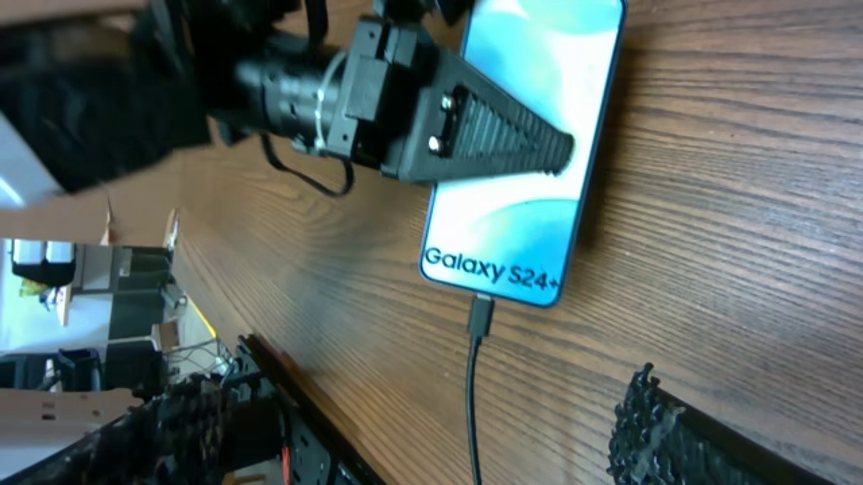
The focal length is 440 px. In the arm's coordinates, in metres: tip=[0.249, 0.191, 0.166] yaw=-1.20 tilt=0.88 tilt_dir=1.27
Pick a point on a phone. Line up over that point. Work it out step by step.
Phone: at (541, 42)
Where the gripper would land: (668, 328)
Error right in the image ≈ -0.039 m
Error up in the image ≈ 0.144 m
Image right, in the arm's axes = (cos(yaw), sin(yaw)) = (cos(-1.20), sin(-1.20)) = (0.362, -0.932)
Image up, in the arm's axes = (-sin(yaw), cos(yaw)) = (0.932, 0.362)
Move = error right * image right + error up * image up = -0.039 * (0.362, -0.932) + 0.144 * (0.932, 0.362) = (0.120, 0.088) m
Target = tip + move = (0.249, 0.191) + (0.120, 0.088) = (0.369, 0.279) m
Length of the move = sqrt(0.120^2 + 0.088^2) = 0.149 m
Lined up to begin with (within 0.02 m)? 0.149 >= 0.02, so no
